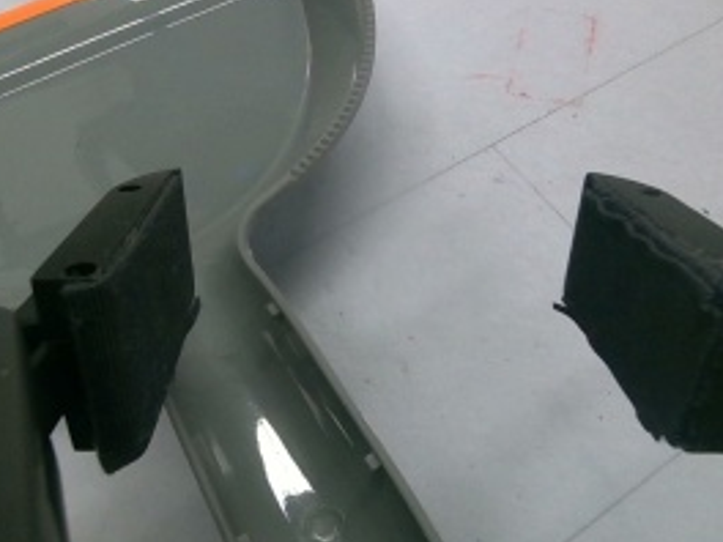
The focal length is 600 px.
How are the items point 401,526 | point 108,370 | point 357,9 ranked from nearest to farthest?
point 108,370
point 401,526
point 357,9

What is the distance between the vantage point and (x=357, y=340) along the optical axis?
0.488 ft

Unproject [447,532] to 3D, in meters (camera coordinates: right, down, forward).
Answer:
(0.018, 0.056, 0.128)

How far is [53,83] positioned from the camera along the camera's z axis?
0.191 metres

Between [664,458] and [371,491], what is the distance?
0.243 ft

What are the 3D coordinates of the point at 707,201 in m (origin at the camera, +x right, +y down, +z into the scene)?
(0.096, -0.020, 0.167)

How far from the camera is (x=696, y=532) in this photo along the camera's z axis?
12.7cm

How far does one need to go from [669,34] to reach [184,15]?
165 millimetres

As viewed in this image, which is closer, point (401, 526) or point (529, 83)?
point (401, 526)

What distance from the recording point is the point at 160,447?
0.446 ft

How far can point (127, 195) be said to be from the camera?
0.096m

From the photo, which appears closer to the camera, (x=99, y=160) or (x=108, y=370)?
(x=108, y=370)

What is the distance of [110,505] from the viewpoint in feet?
0.427

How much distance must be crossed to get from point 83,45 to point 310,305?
126mm

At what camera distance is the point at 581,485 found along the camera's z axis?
13.2 centimetres

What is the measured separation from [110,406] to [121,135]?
126 millimetres

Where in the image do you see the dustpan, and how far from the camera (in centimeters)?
(80, 132), 18.2 centimeters

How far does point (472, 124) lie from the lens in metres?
0.183
